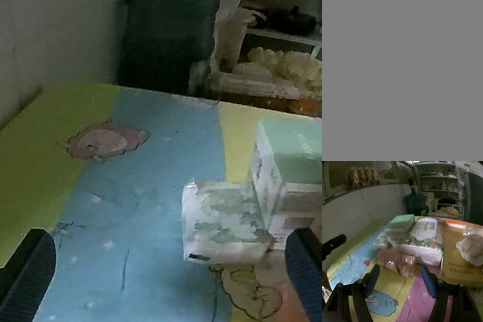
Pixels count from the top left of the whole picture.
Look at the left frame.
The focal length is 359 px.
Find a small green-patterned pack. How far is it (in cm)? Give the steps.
Location: (219, 224)
Endpoints: (183, 224), (262, 222)
Span in pixels = sqrt((262 - 183)**2 + (224 - 222)**2) = 79 px
Physical span ~ 5.5 cm
Depth = focal length * physical span / span in pixels = 359 * 5.5 / 79 = 25.0 cm
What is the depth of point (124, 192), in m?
0.292
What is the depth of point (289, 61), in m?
1.273
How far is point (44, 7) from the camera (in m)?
0.452
